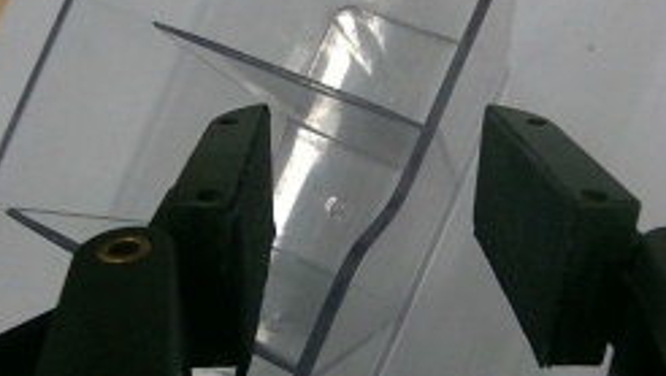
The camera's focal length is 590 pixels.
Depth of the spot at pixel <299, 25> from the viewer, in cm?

20.1 cm

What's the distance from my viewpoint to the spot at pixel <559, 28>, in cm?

17.7 cm

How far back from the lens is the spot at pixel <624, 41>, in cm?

17.1 cm

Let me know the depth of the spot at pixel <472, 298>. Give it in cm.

17.5 cm

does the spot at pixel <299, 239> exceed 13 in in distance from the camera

No

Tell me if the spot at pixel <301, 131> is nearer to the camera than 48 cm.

Yes

